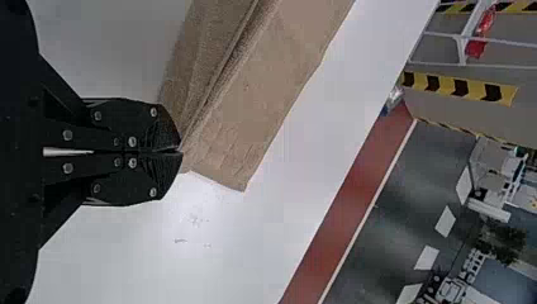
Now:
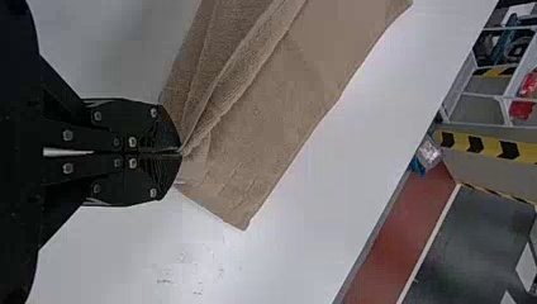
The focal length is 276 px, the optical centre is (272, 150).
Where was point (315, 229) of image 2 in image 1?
[300, 182]
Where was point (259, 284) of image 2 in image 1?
[255, 231]
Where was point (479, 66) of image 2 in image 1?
[442, 2]
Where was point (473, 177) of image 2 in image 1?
[428, 114]
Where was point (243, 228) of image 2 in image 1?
[242, 190]
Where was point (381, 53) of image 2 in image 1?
[357, 17]
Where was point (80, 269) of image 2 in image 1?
[111, 240]
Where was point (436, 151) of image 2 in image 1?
[398, 91]
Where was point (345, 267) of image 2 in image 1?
[323, 209]
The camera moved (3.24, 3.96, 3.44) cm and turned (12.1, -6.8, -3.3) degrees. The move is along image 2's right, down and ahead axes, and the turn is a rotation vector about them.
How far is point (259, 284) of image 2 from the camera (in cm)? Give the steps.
Match in image 1: (255, 231)
Lens distortion: small
Without the rotation = (255, 231) rotated by (-12.1, 6.8, 3.3) degrees = (281, 299)
Disparity in x = 281 - 259 = 22 px
Pixels from centre = 281 - 272 = 9 px
Depth = (focal length * move right - pixels from centre * move ahead) / disparity = (276 * 3.24 - 9 * 3.44) / 22 = (894.24 - 30.96) / 22 = 863.28 / 22 = 39.2 cm
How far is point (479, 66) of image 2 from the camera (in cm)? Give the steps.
Match in image 1: (442, 2)
Lens distortion: small
Without the rotation = (442, 2) rotated by (-12.1, 6.8, 3.3) degrees = (481, 72)
Disparity in y = 72 - 66 = 6 px, too small to triangulate
Depth by eye: about 222.5 cm
